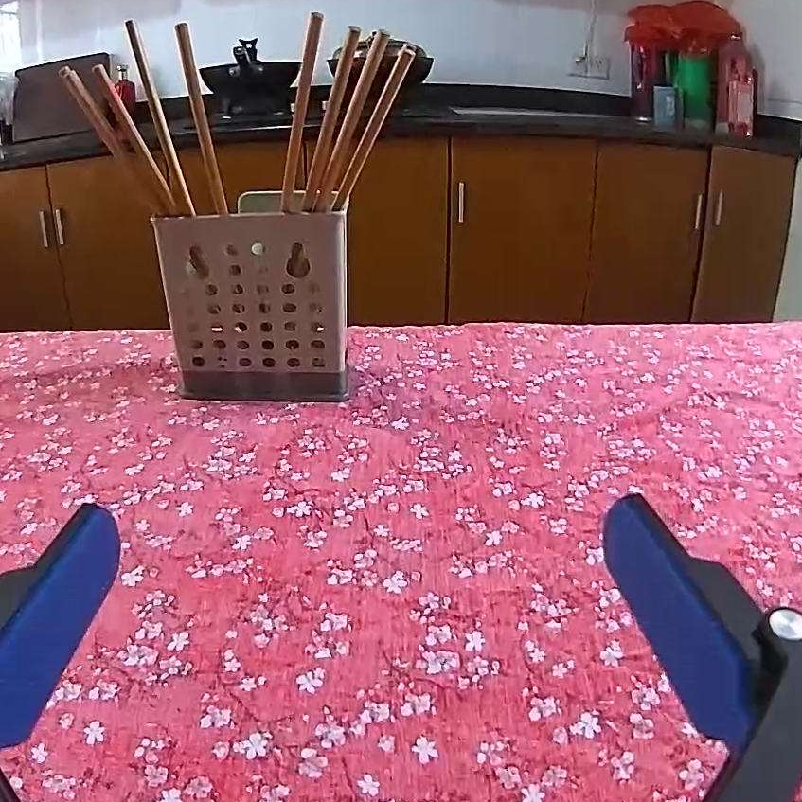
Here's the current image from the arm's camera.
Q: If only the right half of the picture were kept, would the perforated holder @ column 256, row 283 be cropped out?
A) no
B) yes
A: B
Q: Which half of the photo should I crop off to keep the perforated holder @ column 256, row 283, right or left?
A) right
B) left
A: A
